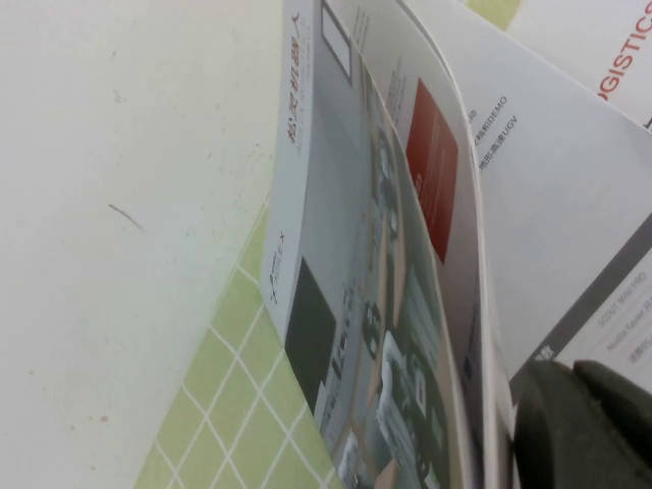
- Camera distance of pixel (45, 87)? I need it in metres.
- Approximately 0.342 m
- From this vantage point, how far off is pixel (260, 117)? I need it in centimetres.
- Approximately 41.7 cm
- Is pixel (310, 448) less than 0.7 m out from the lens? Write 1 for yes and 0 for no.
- 1
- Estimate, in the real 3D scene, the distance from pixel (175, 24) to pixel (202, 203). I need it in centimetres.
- Approximately 11.6 cm
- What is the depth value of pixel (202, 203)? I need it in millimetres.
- Approximately 423 mm
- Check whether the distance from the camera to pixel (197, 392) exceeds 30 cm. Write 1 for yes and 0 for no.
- 1
